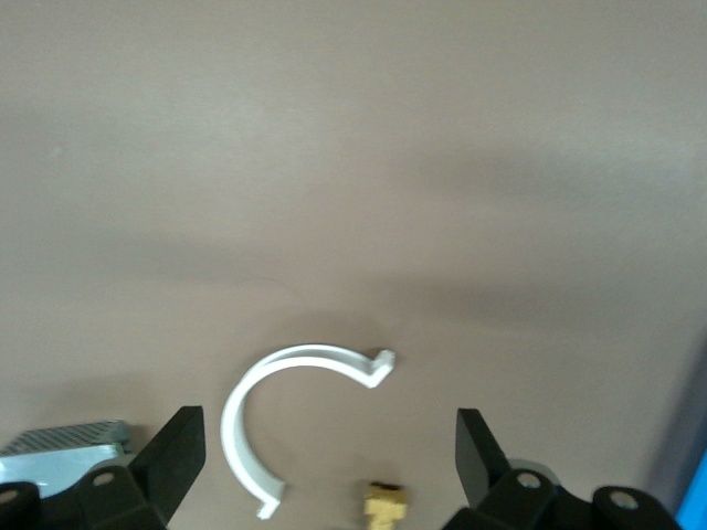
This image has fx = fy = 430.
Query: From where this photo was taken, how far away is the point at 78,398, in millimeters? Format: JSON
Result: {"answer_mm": 399}
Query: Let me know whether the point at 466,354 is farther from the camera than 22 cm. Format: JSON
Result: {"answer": true}
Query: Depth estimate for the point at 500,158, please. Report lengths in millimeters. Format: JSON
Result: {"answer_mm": 318}
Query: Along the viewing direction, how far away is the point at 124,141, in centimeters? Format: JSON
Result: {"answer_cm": 33.3}
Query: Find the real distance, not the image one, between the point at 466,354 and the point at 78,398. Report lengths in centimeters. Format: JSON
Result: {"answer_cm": 35.9}
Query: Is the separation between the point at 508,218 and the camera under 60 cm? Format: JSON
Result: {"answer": true}
